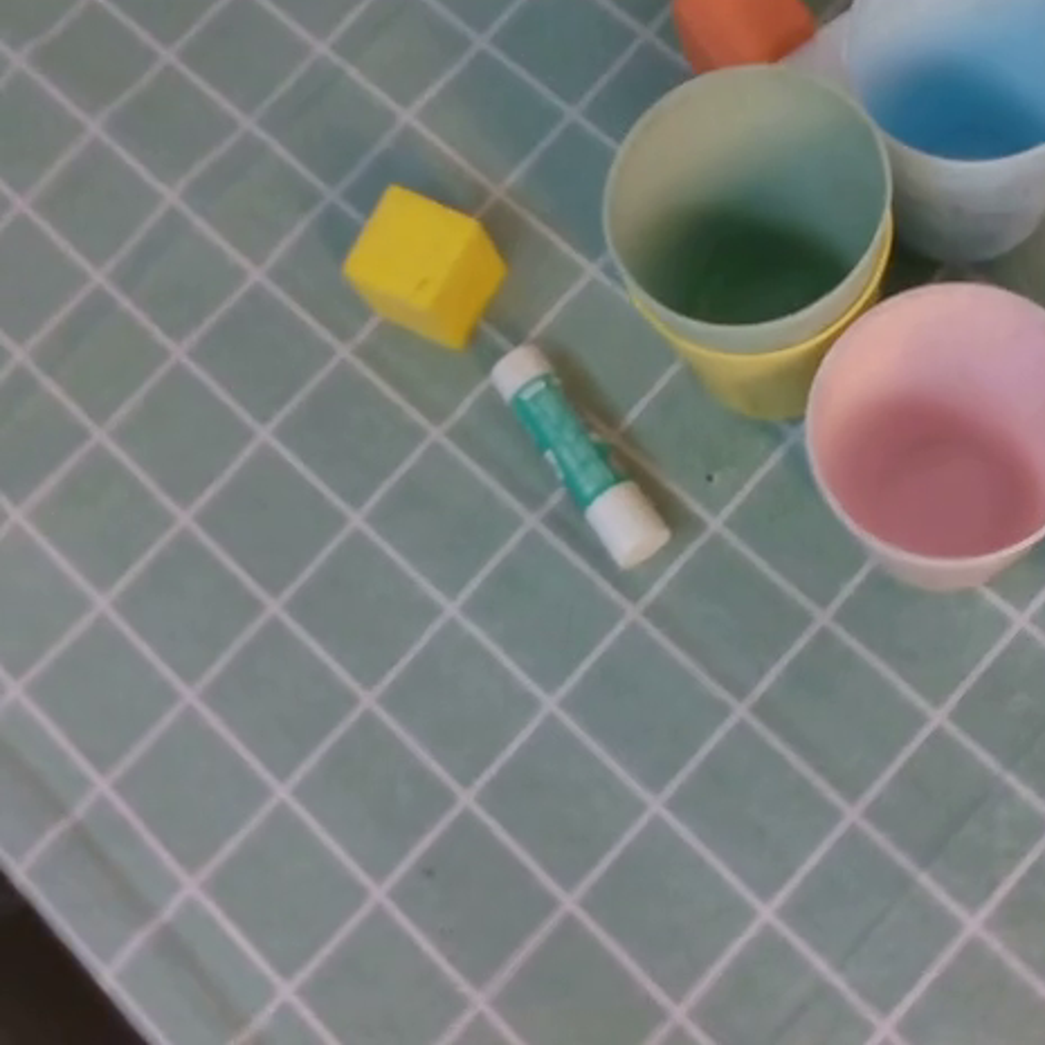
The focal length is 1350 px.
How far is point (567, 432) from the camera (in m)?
0.435
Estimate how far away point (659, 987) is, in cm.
40.5
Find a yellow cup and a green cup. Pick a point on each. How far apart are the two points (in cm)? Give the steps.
Yellow cup: pixel (756, 383), depth ≈ 41.1 cm
Green cup: pixel (747, 196), depth ≈ 41.3 cm
Gap in the image plane ≈ 5.7 cm
Depth gap = 41.3 - 41.1 = 0.2 cm
Straight-line distance = sqrt(gap in the image plane^2 + depth gap^2) = sqrt(5.7^2 + 0.2^2) = 5.7 cm
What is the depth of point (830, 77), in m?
0.434
